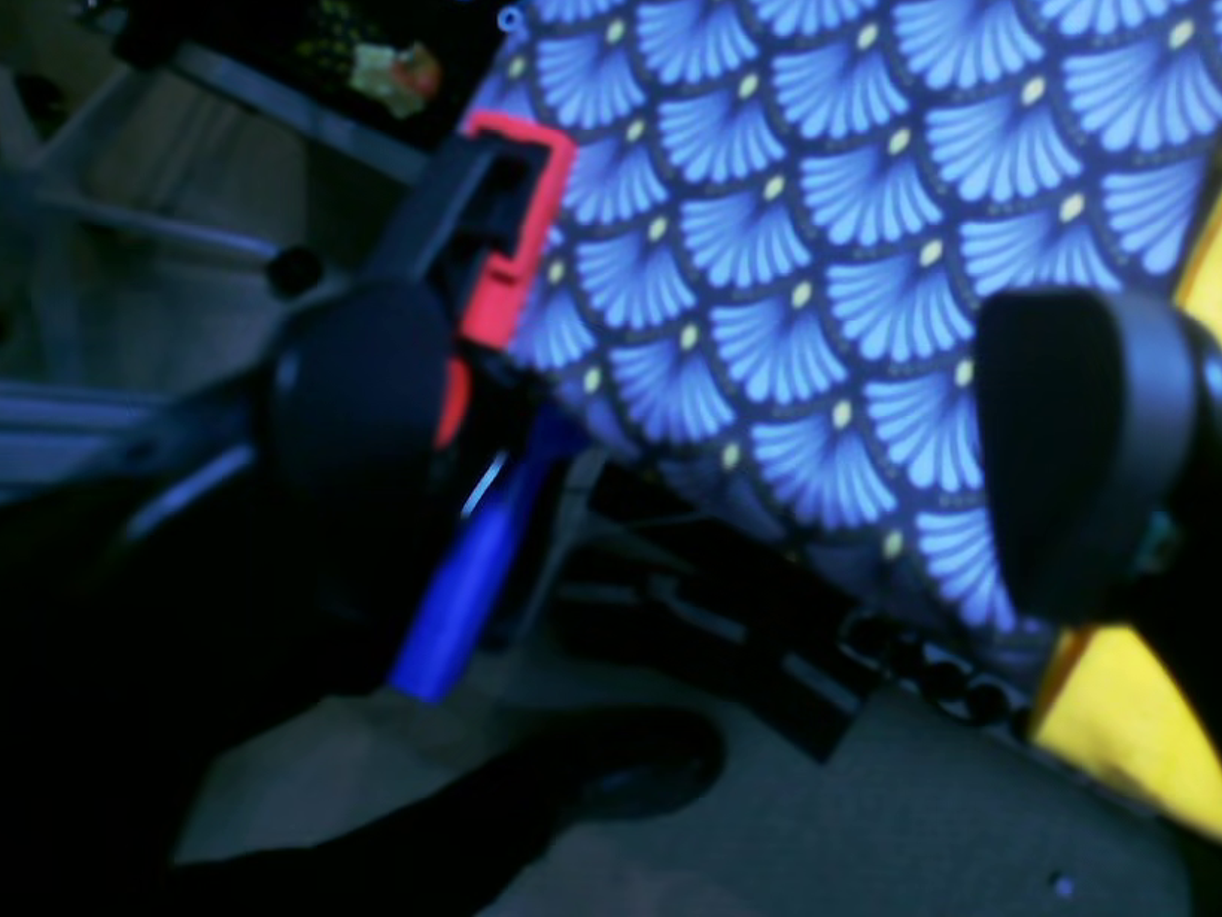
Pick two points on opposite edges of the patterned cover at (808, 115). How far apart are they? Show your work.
True span: about 16.4 cm
Edge pixels: (531, 9), (1181, 260)
Span in the image = sqrt((1181 - 531)^2 + (260 - 9)^2) = 697 px
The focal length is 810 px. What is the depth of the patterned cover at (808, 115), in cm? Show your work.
Distance = focal length * true span / span in the image = 810 * 16.4 / 697 = 19.1 cm
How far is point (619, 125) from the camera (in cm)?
19.9
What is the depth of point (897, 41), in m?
0.182
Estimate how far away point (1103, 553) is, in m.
0.072
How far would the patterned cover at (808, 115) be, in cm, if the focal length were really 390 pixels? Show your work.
Distance = focal length * true span / span in the image = 390 * 16.4 / 697 = 9.2 cm
